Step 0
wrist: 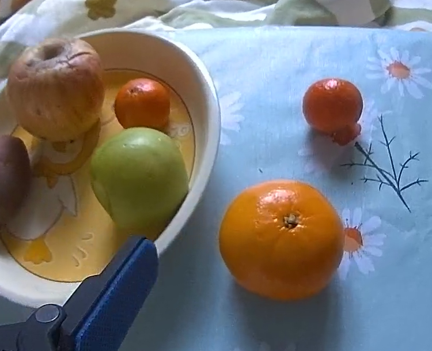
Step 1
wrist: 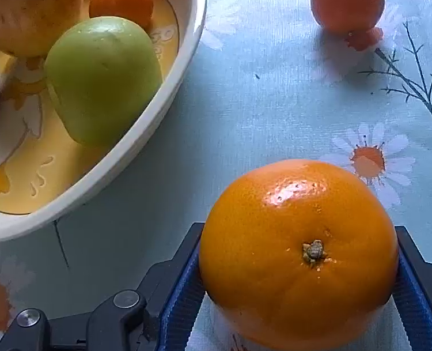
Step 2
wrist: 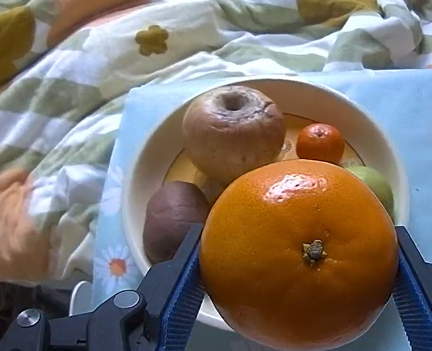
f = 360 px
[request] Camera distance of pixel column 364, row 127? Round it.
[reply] roughly 25 cm
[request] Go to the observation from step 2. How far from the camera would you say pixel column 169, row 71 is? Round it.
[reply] roughly 65 cm
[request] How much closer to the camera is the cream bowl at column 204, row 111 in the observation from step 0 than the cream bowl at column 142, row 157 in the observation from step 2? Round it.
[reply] 6 cm
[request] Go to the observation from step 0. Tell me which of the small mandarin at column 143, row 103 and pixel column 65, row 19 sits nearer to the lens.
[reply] the small mandarin at column 143, row 103
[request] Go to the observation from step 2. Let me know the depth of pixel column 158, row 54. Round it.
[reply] roughly 65 cm
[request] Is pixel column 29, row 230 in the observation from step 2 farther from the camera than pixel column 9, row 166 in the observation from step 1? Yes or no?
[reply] yes
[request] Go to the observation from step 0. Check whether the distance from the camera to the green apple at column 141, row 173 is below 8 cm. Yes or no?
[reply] no
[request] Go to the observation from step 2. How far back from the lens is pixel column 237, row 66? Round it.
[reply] roughly 59 cm
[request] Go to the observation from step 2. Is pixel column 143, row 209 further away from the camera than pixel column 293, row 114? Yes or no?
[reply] no
